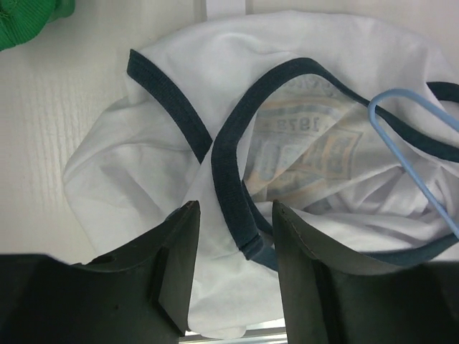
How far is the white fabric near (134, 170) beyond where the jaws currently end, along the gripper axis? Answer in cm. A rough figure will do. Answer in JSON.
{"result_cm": 5}
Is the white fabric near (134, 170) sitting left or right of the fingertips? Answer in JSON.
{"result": "left"}
